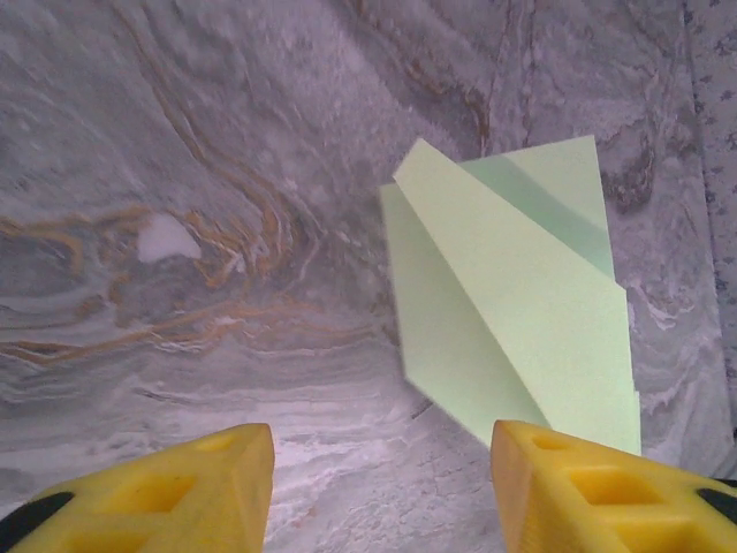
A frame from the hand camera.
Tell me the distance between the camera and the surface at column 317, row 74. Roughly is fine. 21 centimeters
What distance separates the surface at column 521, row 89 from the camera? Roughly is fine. 31 centimeters
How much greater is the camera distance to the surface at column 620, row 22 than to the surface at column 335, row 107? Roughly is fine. 19 centimeters
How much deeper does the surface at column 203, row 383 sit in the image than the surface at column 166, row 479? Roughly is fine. 10 centimeters
